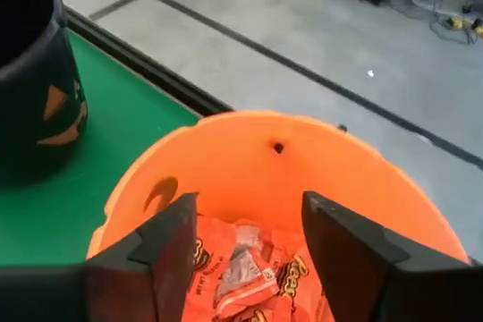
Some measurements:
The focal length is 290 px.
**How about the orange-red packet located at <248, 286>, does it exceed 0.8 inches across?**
yes

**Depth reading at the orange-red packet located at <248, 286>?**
Somewhere near 8.6 inches.

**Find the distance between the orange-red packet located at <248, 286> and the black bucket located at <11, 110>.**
The distance is about 8.2 inches.

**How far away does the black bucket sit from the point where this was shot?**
The depth is 7.6 inches.

